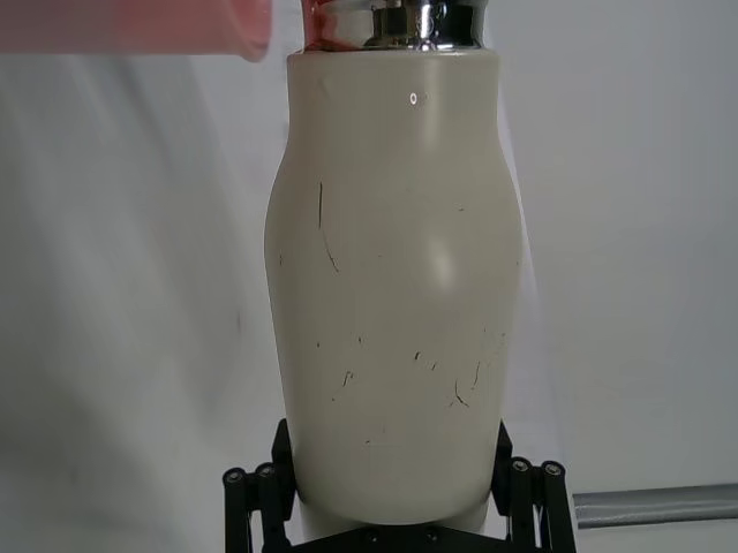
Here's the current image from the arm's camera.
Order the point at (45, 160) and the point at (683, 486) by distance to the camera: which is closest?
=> the point at (45, 160)
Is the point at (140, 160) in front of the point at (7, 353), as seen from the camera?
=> no
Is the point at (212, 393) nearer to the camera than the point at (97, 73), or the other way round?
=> the point at (97, 73)
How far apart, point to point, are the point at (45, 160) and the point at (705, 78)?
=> 76.6 centimetres
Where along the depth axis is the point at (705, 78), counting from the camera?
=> 61.4 centimetres
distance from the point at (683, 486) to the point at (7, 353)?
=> 83.5 centimetres
